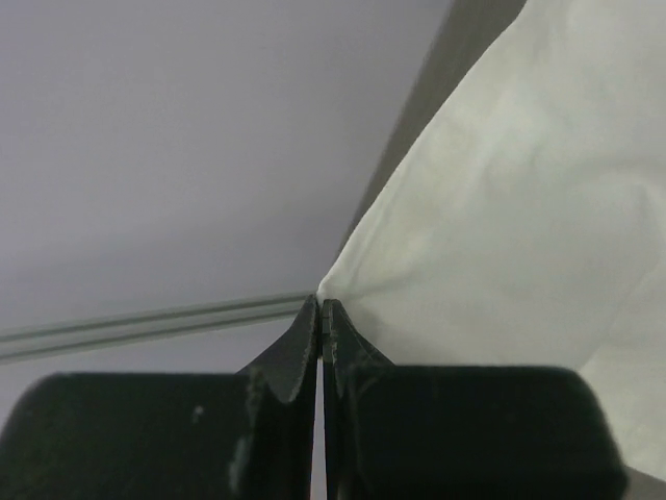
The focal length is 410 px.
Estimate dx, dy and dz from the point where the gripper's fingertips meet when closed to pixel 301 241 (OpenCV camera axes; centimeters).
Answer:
(-4.3, -3.4, 43.4)

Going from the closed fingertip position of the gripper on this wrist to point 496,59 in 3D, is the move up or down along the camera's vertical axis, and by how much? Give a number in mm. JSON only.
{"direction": "up", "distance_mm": 113}

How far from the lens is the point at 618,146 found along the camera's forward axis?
0.204 m

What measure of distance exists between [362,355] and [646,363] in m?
0.242

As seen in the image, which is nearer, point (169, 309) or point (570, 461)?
point (570, 461)

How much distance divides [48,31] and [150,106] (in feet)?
0.286

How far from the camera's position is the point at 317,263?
63.5 cm

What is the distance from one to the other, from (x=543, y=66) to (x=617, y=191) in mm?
76

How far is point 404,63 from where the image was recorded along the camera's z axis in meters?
0.451

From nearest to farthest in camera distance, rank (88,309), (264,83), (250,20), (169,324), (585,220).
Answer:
(585,220) < (250,20) < (264,83) < (88,309) < (169,324)

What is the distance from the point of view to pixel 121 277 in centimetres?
48.7

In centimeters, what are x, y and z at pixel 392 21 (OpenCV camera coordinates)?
(6.0, -23.4, 41.2)

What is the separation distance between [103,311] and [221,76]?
33.1 cm

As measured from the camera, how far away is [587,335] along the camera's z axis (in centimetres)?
24.5

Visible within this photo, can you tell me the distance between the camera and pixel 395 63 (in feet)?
1.465

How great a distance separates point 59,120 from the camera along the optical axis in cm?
34.2

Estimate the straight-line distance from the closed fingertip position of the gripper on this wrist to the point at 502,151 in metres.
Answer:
0.126

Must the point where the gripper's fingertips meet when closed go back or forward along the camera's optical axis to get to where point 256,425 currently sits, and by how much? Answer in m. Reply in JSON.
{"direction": "back", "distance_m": 0.117}

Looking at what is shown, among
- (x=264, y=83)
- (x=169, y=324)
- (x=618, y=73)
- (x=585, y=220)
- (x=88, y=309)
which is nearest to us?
(x=618, y=73)

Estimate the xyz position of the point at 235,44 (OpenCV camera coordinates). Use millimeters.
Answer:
(-88, -185, 362)

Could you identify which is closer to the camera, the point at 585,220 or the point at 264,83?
the point at 585,220

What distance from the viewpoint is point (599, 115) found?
201 millimetres

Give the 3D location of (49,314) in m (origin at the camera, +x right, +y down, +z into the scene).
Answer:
(-0.336, 0.073, 0.477)

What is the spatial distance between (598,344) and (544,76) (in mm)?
161

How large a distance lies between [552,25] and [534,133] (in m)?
0.051

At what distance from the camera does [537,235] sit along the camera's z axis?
22.4 cm
